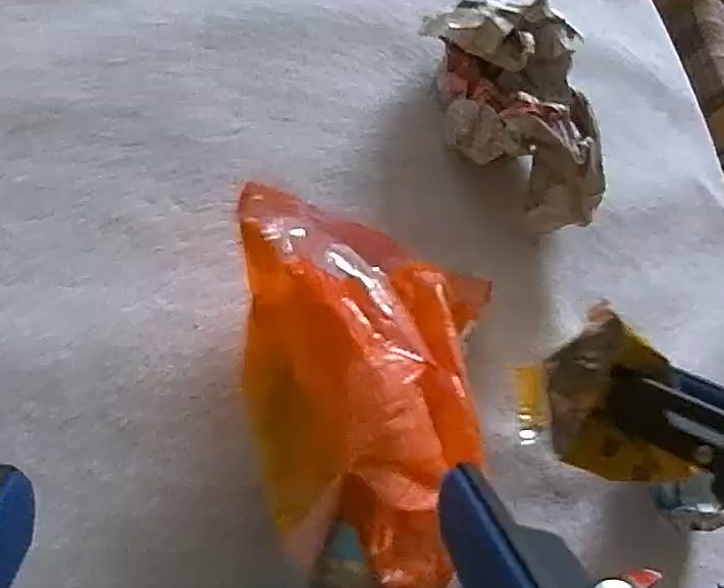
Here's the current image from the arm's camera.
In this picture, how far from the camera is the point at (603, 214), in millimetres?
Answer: 294 mm.
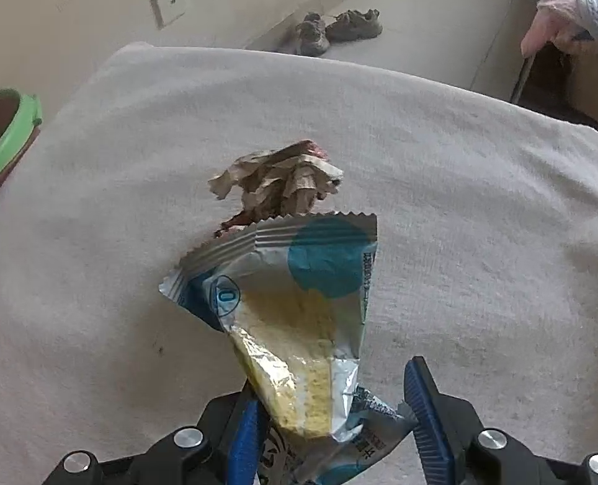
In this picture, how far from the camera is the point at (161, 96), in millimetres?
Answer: 317 mm.
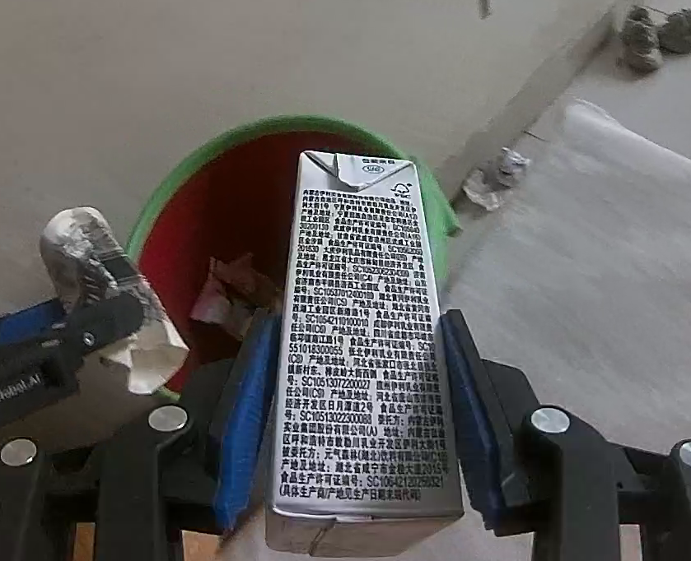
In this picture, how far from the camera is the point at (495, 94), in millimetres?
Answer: 800 mm.
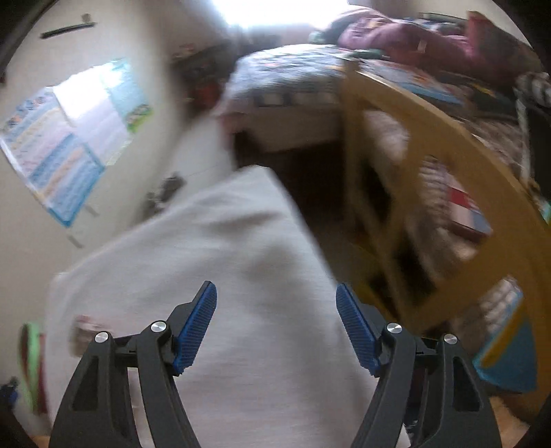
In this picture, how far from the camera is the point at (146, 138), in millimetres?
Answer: 1158 mm.
